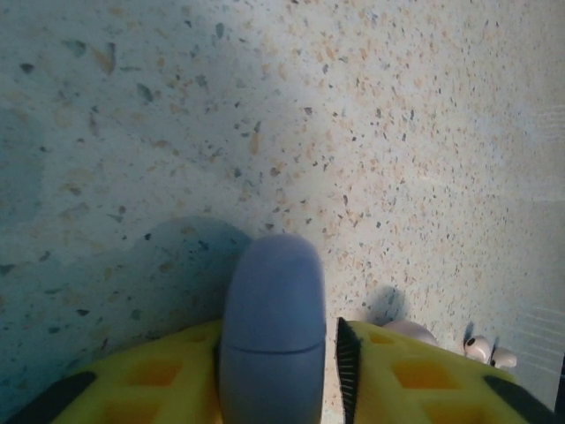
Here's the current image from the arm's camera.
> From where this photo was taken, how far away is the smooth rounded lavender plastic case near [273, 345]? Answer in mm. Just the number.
62
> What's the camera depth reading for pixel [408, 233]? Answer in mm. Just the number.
161
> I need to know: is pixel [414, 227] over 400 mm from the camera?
no
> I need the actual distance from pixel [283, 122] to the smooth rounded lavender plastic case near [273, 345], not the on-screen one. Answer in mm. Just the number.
65
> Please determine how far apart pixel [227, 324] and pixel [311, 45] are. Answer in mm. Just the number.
86
